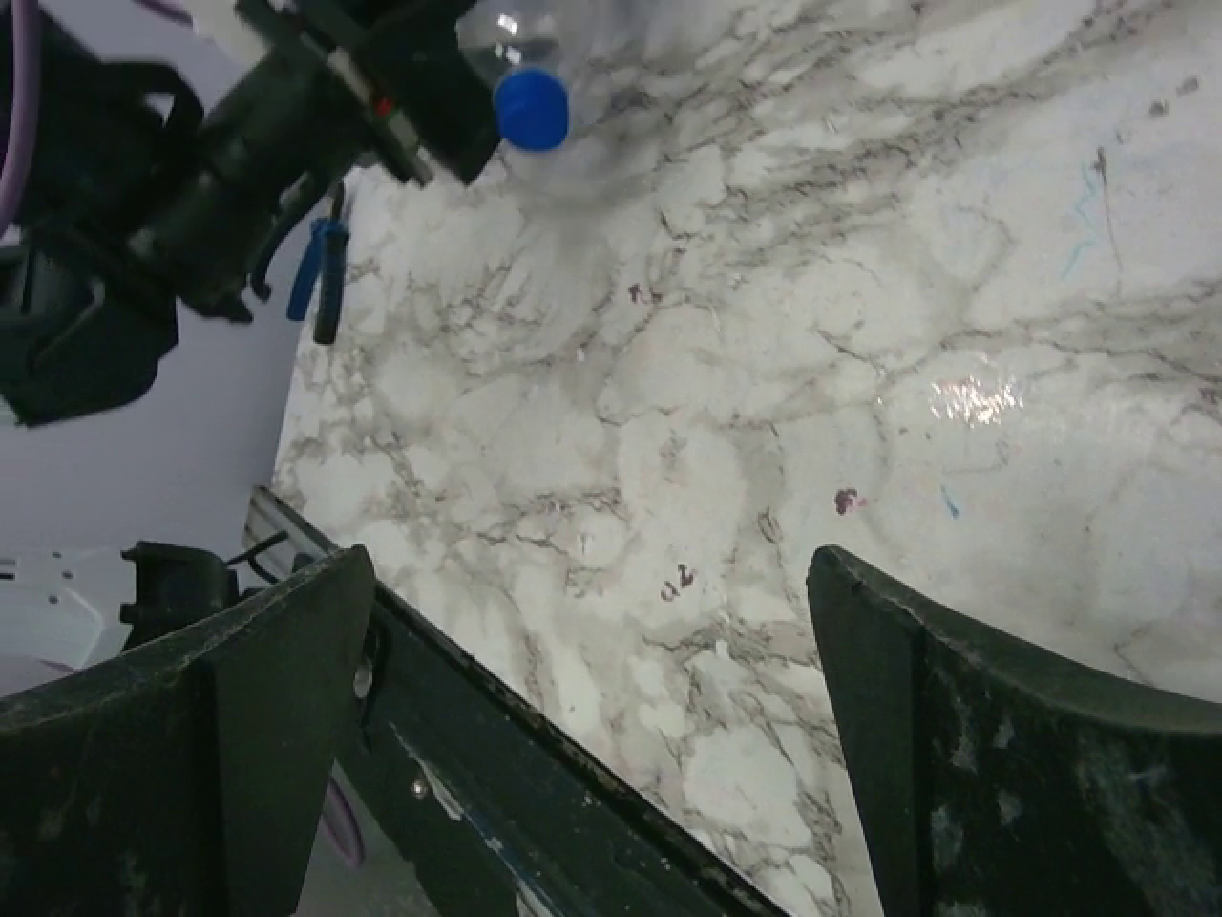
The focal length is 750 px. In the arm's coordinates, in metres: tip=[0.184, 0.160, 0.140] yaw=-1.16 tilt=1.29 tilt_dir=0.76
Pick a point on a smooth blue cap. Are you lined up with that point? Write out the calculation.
Smooth blue cap: at (531, 100)
Spot straight below the gripper: (920, 591)
Offset right in the picture ~ -0.095 m
Offset up in the picture ~ 0.200 m
Picture right, in the arm's axes = (cos(yaw), sin(yaw)) = (cos(-1.16), sin(-1.16)) = (0.399, -0.917)
Picture up, in the arm's axes = (-sin(yaw), cos(yaw)) = (0.917, 0.399)
Move = offset right * picture right + offset up * picture up = -0.095 * (0.399, -0.917) + 0.200 * (0.917, 0.399) = (0.145, 0.167) m
New position = tip + move = (0.184, 0.160) + (0.145, 0.167) = (0.329, 0.327) m
Distance to move = sqrt(0.145**2 + 0.167**2) = 0.221 m
Lined up (within 0.02 m)? 0.221 >= 0.02, so no
